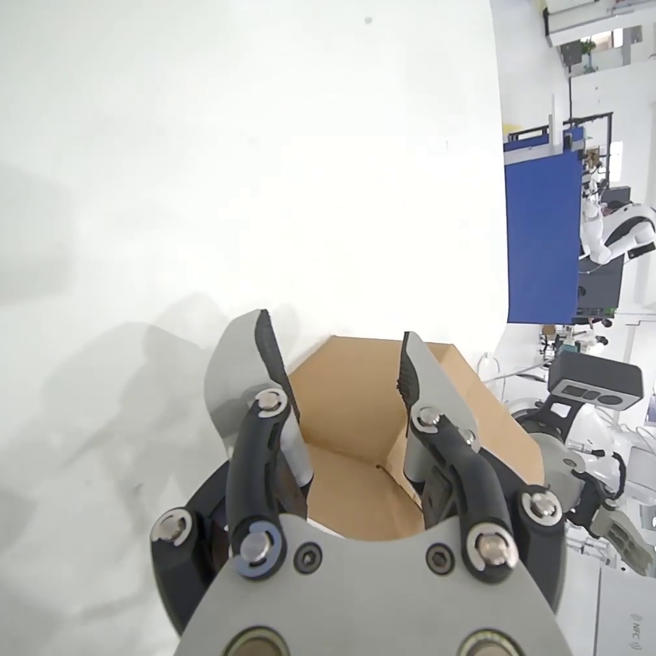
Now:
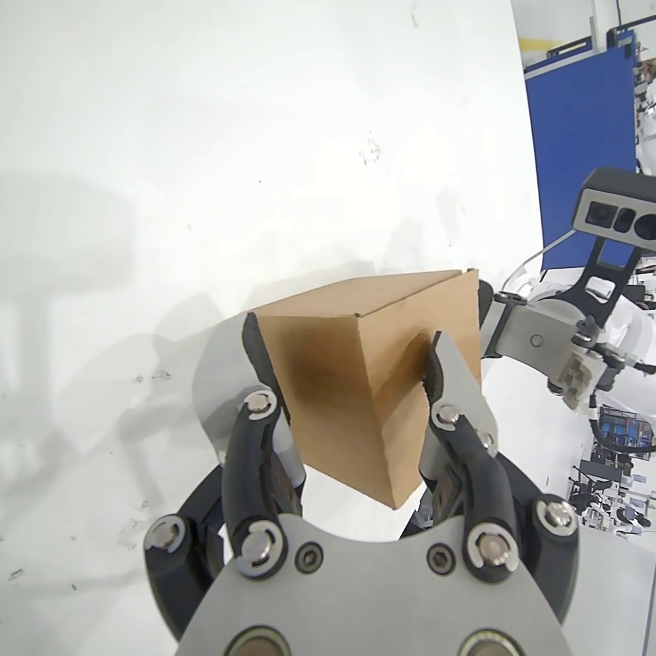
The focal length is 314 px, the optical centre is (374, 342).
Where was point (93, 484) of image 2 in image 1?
hidden
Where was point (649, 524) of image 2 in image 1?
hidden
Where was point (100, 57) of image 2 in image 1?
[303, 177]
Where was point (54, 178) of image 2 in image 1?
[277, 253]
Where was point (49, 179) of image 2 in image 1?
[275, 254]
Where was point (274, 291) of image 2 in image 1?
[362, 334]
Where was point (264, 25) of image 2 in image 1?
[375, 156]
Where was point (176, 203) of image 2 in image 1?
[326, 273]
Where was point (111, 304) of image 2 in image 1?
[291, 336]
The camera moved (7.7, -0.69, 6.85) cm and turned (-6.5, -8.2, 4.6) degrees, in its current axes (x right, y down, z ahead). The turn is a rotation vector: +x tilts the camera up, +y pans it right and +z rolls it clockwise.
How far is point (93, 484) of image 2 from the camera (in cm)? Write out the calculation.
Match in image 1: hidden, so can't triangulate
Estimated depth ≈ 11.1 cm
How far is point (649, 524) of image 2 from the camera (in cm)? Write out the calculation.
Match in image 1: hidden, so can't triangulate
Estimated depth ≈ 572.9 cm
